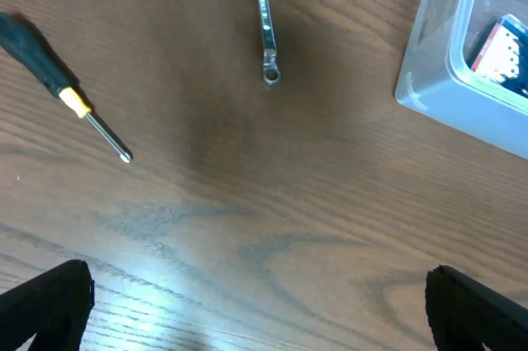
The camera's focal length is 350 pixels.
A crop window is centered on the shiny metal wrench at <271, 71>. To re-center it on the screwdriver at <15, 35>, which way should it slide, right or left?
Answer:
Left.
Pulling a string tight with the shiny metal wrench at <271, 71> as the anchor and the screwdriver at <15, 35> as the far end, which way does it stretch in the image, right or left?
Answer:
Left.
